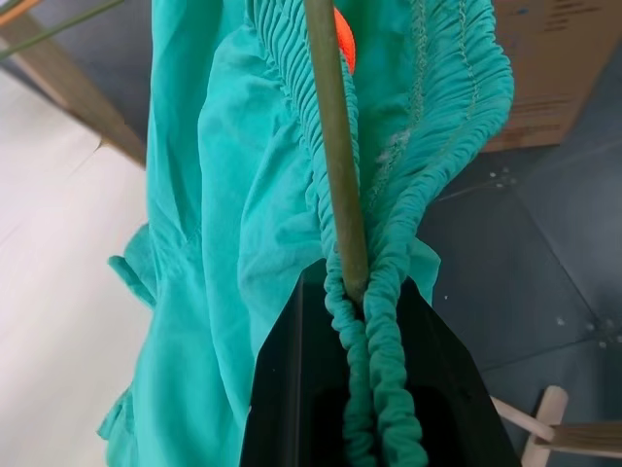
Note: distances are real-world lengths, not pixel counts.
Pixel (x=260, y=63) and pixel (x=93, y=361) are 279 millimeters apart.
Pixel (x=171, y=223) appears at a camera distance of 190 millimeters.
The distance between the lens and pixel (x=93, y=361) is 302 millimeters.
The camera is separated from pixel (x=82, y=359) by 305 millimeters.
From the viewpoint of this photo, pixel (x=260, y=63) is 132 millimeters away.
